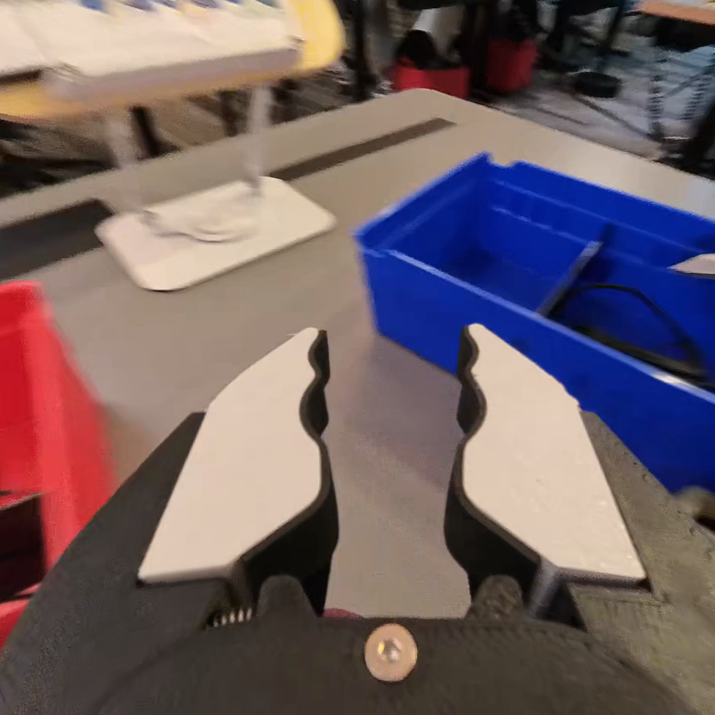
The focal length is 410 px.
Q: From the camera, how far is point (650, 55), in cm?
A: 407.0cm
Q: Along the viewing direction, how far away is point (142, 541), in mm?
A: 68mm
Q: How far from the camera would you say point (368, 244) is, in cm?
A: 31.3cm
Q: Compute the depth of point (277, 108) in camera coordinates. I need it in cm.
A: 284.0cm
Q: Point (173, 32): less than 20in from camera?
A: yep
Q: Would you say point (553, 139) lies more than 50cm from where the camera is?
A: yep
